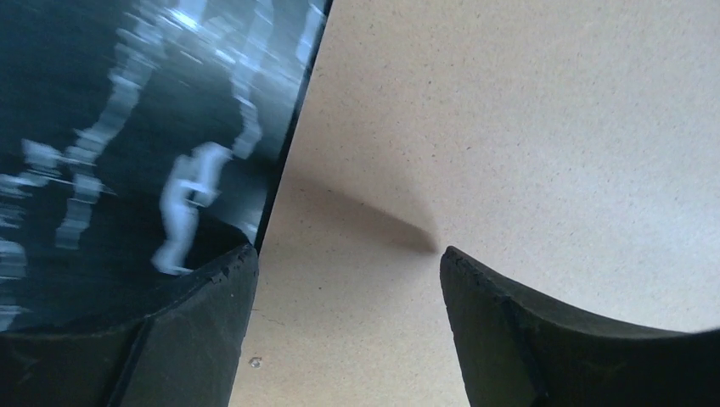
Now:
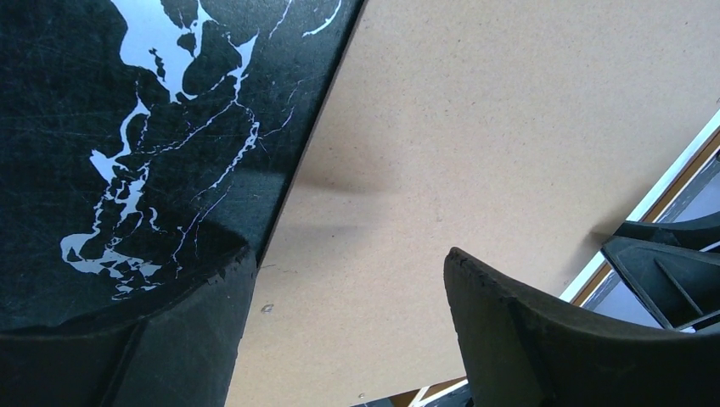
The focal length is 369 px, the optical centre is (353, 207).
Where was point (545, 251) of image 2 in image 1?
hidden
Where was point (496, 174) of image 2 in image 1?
hidden
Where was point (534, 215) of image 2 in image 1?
hidden
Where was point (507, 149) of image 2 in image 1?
hidden
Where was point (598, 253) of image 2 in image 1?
hidden
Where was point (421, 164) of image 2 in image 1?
hidden
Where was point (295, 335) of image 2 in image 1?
out of view
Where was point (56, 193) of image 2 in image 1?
moved
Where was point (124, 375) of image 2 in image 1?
on the gripper
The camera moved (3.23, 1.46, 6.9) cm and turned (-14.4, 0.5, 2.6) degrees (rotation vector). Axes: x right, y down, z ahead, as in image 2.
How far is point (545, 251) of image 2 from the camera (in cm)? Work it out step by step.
Match in image 1: hidden, so can't triangulate
Depth ~ 27.1 cm
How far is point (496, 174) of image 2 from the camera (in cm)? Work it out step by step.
Match in image 1: hidden, so can't triangulate
Depth ~ 19.5 cm
